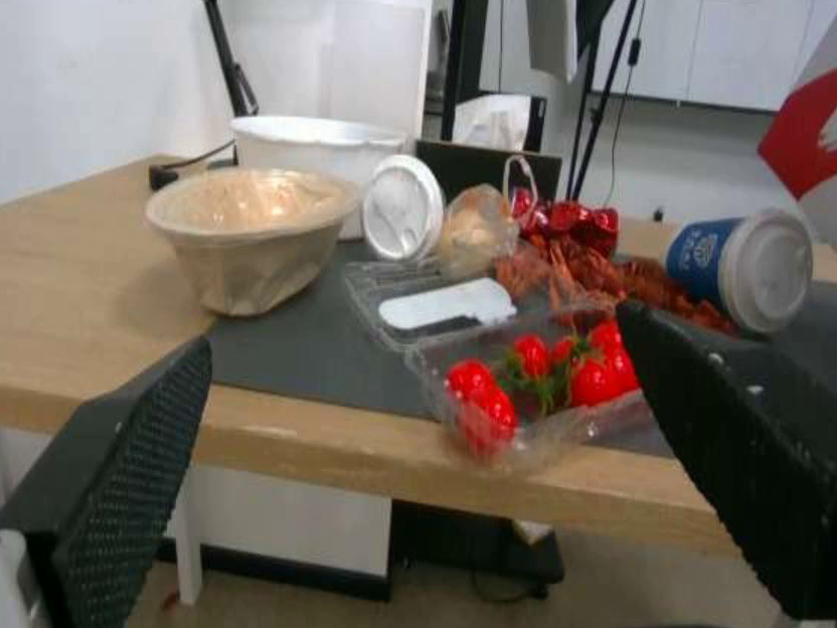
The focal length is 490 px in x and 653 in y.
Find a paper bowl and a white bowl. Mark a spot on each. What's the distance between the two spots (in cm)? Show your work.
Paper bowl: at (248, 231), depth ≈ 31.6 cm
White bowl: at (314, 145), depth ≈ 49.6 cm
Gap in the image plane ≈ 8.6 cm
Depth gap = 49.6 − 31.6 = 18.0 cm
Distance = √(gap in the image plane² + depth gap²) = √(8.6² + 18.0²) = 19.9 cm
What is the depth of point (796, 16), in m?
2.246
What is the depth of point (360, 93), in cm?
79.3
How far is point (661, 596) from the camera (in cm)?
118.2
